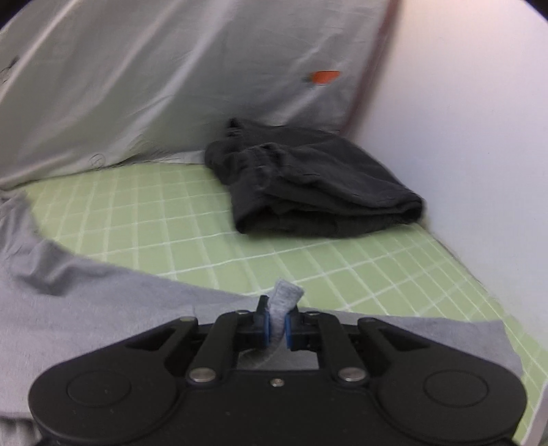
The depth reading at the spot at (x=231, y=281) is 242 millimetres.
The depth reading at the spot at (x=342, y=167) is 371 millimetres.
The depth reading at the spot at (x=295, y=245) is 302 millimetres.
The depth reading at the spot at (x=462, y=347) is 206 millimetres.
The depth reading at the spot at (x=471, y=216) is 317 millimetres.
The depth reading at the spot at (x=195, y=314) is 205 millimetres.
